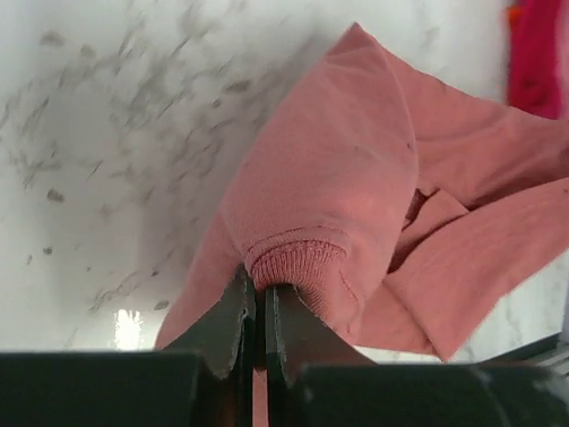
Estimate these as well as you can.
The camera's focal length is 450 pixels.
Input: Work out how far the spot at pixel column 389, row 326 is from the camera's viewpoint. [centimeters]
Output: roughly 38.5 centimeters
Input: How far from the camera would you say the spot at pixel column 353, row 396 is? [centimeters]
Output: roughly 3.2 centimeters
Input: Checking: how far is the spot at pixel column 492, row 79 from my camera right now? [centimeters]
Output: roughly 52.8 centimeters
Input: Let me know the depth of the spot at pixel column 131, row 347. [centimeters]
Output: roughly 30.4 centimeters
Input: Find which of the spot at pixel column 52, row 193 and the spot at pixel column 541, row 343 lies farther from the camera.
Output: the spot at pixel column 541, row 343
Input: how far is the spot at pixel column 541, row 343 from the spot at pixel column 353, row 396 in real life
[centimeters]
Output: roughly 80.3 centimeters
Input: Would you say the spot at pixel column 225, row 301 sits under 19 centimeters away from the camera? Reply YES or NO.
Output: YES
